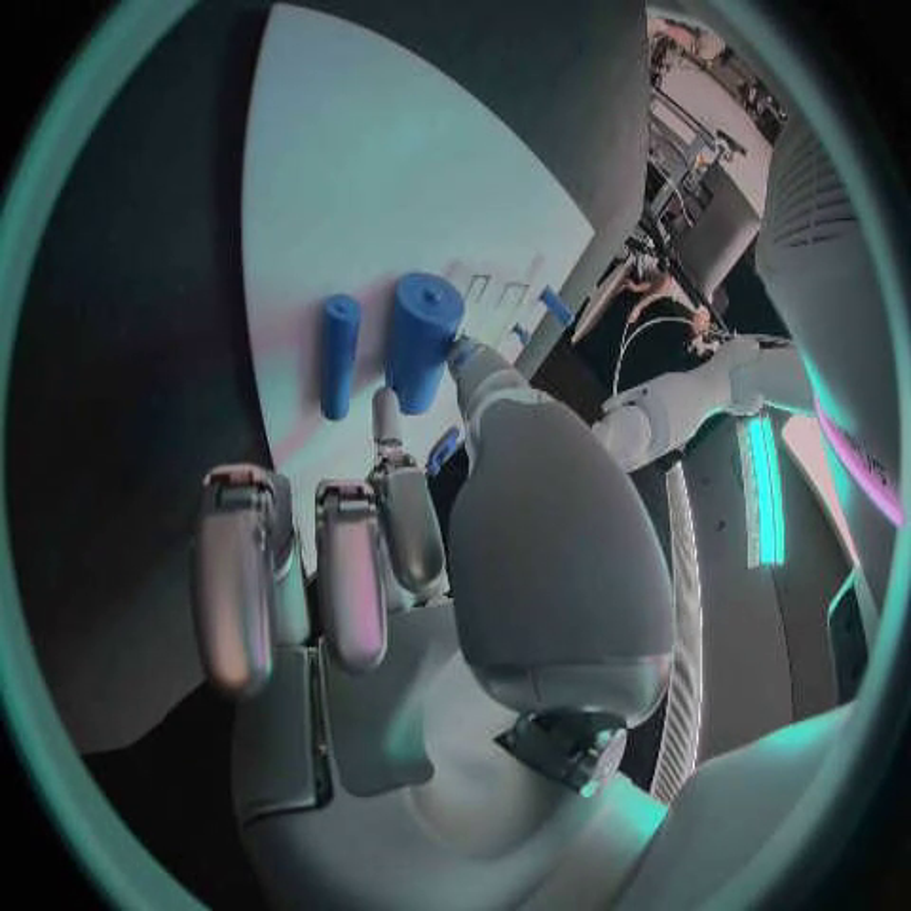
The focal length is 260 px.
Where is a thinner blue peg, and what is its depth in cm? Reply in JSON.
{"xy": [338, 352], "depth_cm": 9.2}
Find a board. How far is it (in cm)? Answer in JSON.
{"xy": [378, 173], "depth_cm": 6.5}
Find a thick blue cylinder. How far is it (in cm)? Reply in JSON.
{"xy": [422, 336], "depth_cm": 11.3}
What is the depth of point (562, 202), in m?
0.156
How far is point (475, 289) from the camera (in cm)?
14.0
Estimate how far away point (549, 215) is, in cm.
15.8
